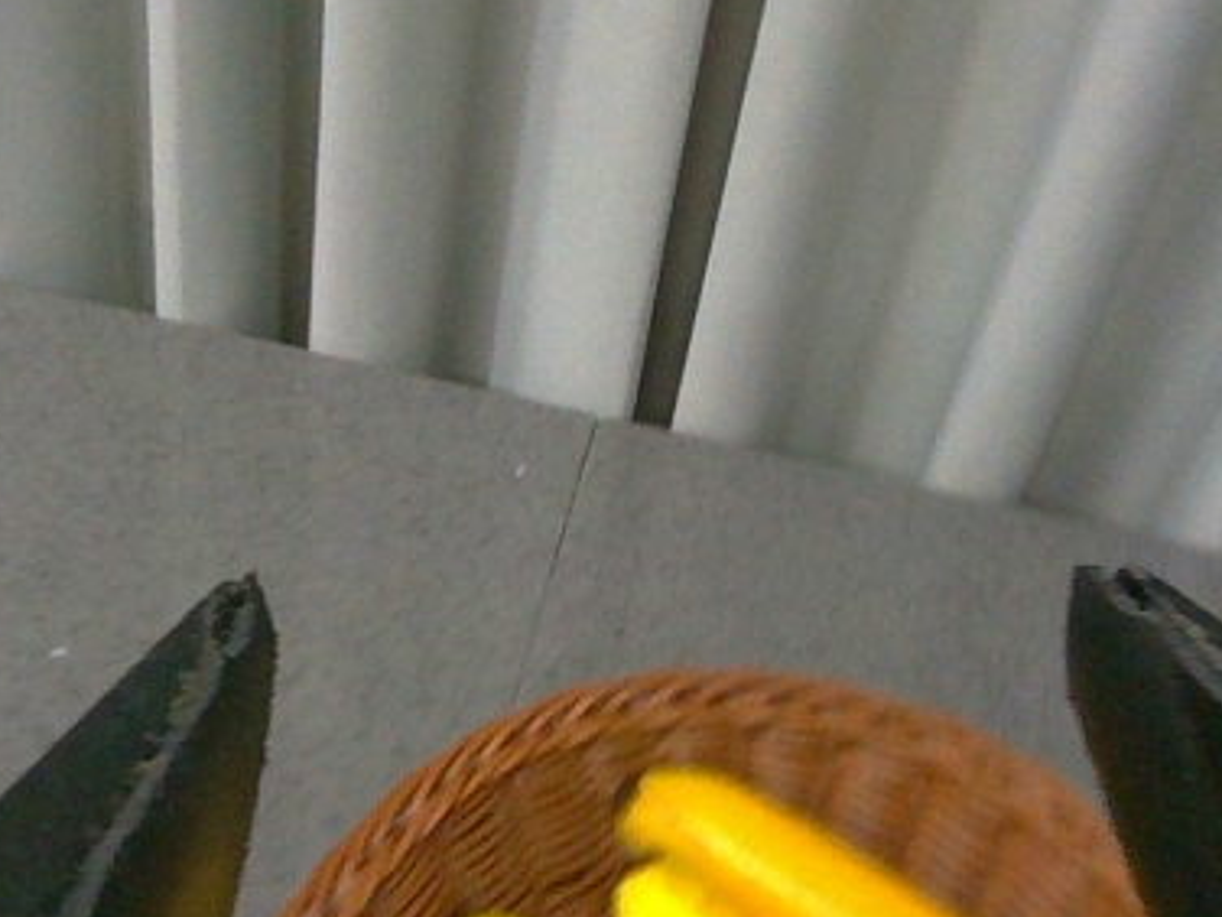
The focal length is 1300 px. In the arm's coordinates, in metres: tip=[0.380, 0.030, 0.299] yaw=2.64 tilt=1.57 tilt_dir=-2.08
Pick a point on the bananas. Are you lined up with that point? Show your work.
Bananas: at (849, 915)
Going straight down, the gripper lands: below the picture
Error right in the picture ≈ 0.105 m
Error up in the picture ≈ 0.134 m
Picture right, in the arm's axes = (cos(yaw), sin(yaw)) = (cos(2.64), sin(2.64)) = (-0.877, 0.481)
Picture up, in the arm's axes = (-sin(yaw), cos(yaw)) = (-0.481, -0.877)
Move = error right × picture right + error up × picture up = 0.105 × (-0.877, 0.481) + 0.134 × (-0.481, -0.877) = (-0.157, -0.067) m
New position = tip + move = (0.380, 0.030) + (-0.157, -0.067) = (0.223, -0.037) m
Distance to move = √((-0.157)² + (-0.067)²) = 0.171 m
Lined up (within 0.02 m)? 0.171 ≥ 0.02, so no
